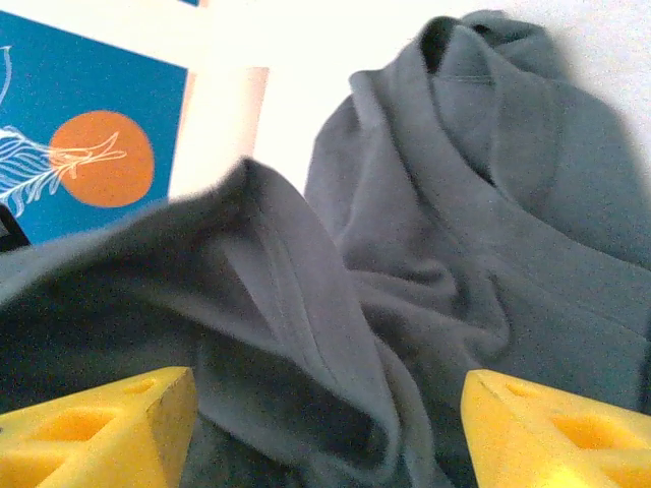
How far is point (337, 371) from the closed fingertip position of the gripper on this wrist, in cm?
3.1

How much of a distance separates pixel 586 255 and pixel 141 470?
0.169 metres

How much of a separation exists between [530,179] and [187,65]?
0.682 metres

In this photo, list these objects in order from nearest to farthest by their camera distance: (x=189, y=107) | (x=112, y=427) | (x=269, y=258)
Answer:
(x=112, y=427) → (x=269, y=258) → (x=189, y=107)

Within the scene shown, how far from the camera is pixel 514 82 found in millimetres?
193

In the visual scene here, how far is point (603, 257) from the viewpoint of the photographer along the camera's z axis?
0.156 metres

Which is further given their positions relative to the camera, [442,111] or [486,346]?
[442,111]

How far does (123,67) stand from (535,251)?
0.713 metres

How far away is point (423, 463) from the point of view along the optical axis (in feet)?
0.413

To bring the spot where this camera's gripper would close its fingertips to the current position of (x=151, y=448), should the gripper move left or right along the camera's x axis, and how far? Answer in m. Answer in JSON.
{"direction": "left", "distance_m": 0.033}

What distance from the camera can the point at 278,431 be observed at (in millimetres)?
153

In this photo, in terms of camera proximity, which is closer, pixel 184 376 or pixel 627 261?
pixel 184 376

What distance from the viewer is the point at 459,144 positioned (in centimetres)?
21.4

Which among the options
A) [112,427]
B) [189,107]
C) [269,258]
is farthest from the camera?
[189,107]

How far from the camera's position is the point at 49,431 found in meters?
0.067

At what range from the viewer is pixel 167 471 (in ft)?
0.262

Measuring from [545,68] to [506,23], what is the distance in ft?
0.122

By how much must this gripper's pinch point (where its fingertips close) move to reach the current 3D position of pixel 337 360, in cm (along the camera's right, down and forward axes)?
(0.3, 0.3, 3.1)

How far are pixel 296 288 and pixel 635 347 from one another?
0.414 feet

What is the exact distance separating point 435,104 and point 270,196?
0.140m

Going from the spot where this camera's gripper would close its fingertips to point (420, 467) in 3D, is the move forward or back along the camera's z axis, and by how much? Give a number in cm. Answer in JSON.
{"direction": "forward", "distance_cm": 3.2}

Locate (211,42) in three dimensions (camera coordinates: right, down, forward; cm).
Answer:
(-20.3, -36.4, 71.5)

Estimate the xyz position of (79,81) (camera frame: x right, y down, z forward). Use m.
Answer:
(-0.393, -0.262, 0.638)

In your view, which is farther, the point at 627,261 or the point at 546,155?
the point at 546,155

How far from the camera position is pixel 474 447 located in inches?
3.45

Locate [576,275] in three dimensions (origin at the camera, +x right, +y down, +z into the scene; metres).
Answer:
(0.103, 0.013, 0.161)

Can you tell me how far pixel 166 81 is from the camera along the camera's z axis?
0.692 m
